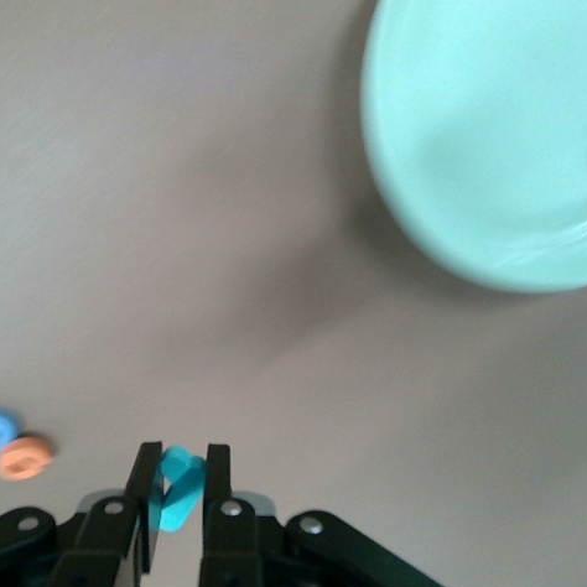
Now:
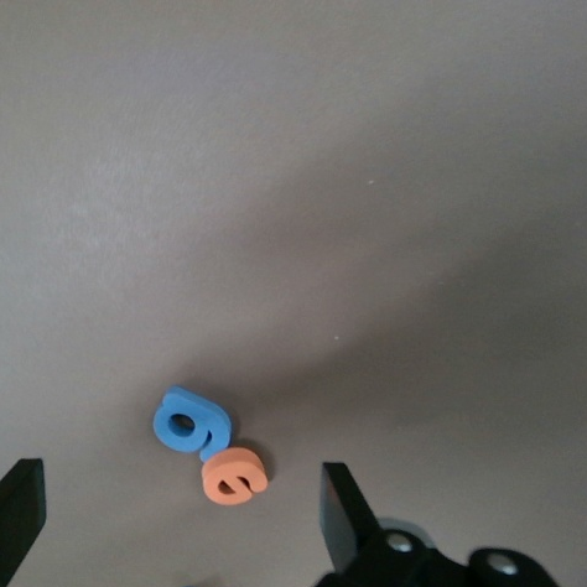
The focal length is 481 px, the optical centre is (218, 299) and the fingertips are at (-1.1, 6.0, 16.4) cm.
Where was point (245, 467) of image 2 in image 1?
[31, 450]
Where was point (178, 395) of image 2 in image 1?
out of view
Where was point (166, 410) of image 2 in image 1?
out of view
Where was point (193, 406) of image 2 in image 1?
out of view
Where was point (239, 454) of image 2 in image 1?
[25, 442]
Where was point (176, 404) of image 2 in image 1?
out of view
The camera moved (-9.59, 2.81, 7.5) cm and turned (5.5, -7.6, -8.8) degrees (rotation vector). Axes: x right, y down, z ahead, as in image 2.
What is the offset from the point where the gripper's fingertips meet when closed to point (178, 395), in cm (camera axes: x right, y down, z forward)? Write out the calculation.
Same point in image 1: out of view, so can't triangulate
Estimated depth ≈ 19.6 cm
Right of the camera = (x - centre x) × depth / focal length = (178 - 218) × 19.6 / 481 = -1.6 cm
Down from the camera = (y - centre y) × depth / focal length = (395 - 299) × 19.6 / 481 = 3.9 cm
From the fingertips = (right, down, depth) - fingertips = (-1.6, 3.9, 19.6) - (-1.1, 6.0, 16.4) = (-0.5, -2.1, 3.2) cm
Would closing now pinch that exact spot? no
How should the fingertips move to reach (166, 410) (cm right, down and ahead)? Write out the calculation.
Same point in image 1: out of view, so can't triangulate
Estimated depth ≈ 19.8 cm
Right of the camera = (x - centre x) × depth / focal length = (166 - 218) × 19.8 / 481 = -2.1 cm
Down from the camera = (y - centre y) × depth / focal length = (410 - 299) × 19.8 / 481 = 4.6 cm
From the fingertips = (right, down, depth) - fingertips = (-2.1, 4.6, 19.8) - (-1.1, 6.0, 16.4) = (-1.0, -1.4, 3.4) cm
Would closing now pinch that exact spot? no
